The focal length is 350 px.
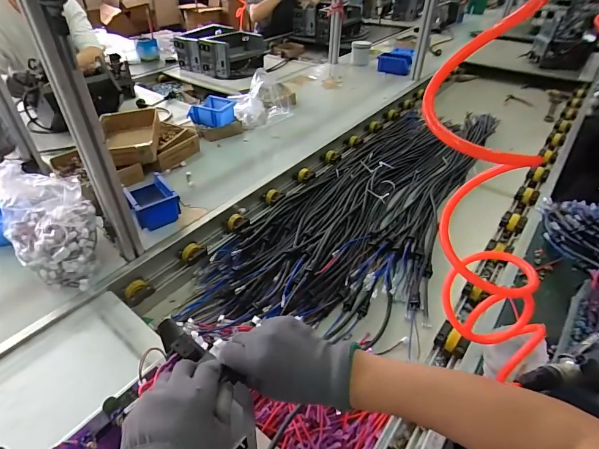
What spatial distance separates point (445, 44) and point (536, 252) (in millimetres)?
1758

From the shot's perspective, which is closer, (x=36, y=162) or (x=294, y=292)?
(x=294, y=292)

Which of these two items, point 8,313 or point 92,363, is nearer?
point 92,363

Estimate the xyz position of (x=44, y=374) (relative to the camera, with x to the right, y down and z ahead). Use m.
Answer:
(-0.418, 0.245, 0.554)

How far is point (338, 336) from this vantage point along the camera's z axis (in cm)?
71.1

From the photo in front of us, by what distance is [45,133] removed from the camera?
4.059 feet

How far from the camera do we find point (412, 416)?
0.346 metres

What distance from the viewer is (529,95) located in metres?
1.665

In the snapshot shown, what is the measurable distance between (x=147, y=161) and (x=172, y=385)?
2.615 feet

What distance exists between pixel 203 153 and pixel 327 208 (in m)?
0.445

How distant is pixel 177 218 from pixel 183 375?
1.904ft

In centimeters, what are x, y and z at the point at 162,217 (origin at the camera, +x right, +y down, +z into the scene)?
(-32.7, -1.7, 82.2)

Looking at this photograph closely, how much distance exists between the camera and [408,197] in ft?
3.492

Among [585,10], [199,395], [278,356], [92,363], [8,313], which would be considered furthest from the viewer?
[585,10]

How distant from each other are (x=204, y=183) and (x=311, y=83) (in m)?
0.928

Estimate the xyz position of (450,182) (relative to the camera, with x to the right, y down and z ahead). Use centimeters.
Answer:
(45.8, -12.8, 111.5)

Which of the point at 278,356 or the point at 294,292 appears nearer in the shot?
the point at 278,356

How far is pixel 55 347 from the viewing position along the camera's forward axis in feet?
1.941

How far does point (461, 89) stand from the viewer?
178.5cm

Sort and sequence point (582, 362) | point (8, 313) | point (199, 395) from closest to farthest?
point (199, 395), point (582, 362), point (8, 313)

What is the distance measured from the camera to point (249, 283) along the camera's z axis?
76.2 centimetres

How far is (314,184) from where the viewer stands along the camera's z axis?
3.502ft

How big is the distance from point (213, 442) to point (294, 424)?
28.6cm
